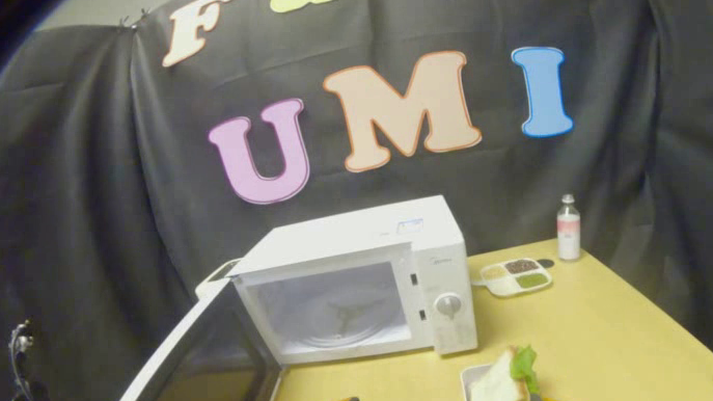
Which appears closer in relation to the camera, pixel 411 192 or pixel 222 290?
pixel 222 290

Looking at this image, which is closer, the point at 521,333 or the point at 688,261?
the point at 521,333

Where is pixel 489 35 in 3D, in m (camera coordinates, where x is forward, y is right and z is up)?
(0.741, 0.308, 0.527)

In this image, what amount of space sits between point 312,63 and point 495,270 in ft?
2.570

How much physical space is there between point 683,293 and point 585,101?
0.782 m

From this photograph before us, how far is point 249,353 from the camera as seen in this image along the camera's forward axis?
1.673 feet

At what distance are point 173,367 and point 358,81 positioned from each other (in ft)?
2.561

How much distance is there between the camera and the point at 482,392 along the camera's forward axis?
0.353 metres

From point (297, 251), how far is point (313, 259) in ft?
0.232

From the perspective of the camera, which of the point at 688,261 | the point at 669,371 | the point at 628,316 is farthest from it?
the point at 688,261

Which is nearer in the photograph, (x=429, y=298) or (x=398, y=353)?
(x=429, y=298)

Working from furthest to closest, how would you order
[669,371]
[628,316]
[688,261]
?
[688,261]
[628,316]
[669,371]

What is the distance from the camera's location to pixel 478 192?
2.781 ft

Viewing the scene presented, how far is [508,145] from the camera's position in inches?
31.79

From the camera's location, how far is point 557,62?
2.385 feet

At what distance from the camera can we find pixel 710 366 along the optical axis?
21.9 centimetres

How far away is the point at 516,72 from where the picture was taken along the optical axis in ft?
2.473

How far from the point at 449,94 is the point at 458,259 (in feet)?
1.744

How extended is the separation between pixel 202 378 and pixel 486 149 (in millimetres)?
838

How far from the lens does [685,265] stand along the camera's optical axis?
2.056 feet

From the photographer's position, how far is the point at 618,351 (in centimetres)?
36.3

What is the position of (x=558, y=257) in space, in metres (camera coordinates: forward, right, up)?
(0.732, 0.525, -0.153)

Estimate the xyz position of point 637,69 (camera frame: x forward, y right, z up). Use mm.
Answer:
(670, 793, 539)
